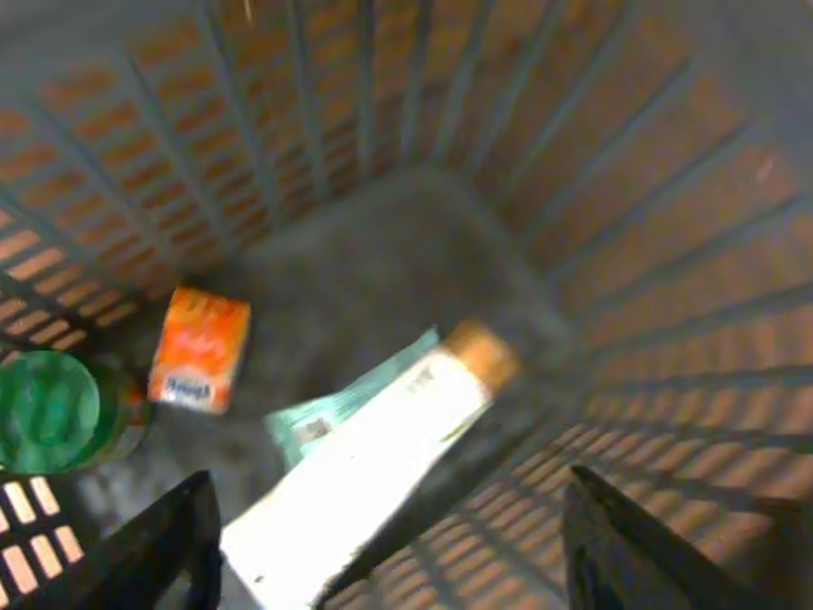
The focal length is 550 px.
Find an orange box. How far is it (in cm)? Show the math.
Pixel: (207, 324)
Opposite edges: (185, 405), (213, 296)
Size in the image = √((213 − 185)² + (405 − 296)²) = 113 px
Physical size ≈ 7.4 cm
Distance = focal length × physical size ÷ size in the image = 550 × 7.4 ÷ 113 = 36.0 cm
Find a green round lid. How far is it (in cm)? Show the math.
Pixel: (41, 414)
Opposite edges: (19, 358), (57, 472)
Size in the image = √((57 − 19)² + (472 − 358)²) = 120 px
Physical size ≈ 6.6 cm
Distance = focal length × physical size ÷ size in the image = 550 × 6.6 ÷ 120 = 30.2 cm
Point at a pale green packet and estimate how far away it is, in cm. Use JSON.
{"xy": [300, 424], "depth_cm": 36.1}
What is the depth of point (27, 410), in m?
0.293
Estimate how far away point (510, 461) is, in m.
0.383
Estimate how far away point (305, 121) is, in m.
0.298
